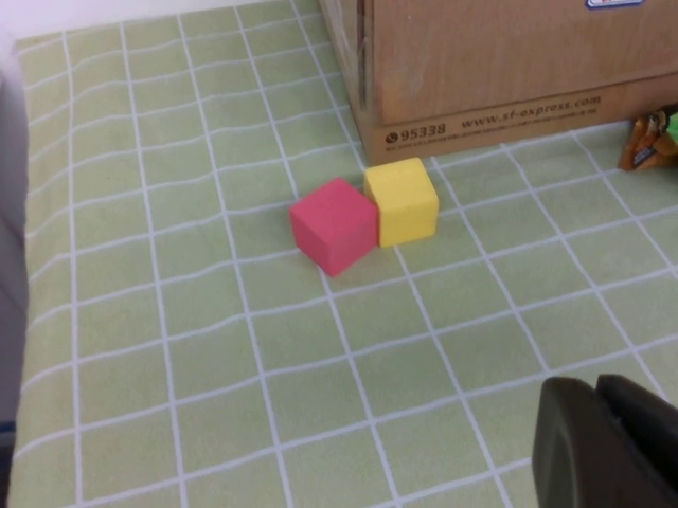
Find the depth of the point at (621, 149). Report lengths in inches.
The camera is 18.1 in from the point at (621, 149).
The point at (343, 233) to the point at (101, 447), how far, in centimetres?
Looks like 17.6 cm.
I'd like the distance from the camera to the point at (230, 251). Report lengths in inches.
It's about 16.4 in away.
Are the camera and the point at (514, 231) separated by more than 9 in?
Yes
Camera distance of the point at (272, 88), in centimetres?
It's 52.4 cm away.
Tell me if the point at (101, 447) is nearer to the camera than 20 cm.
No
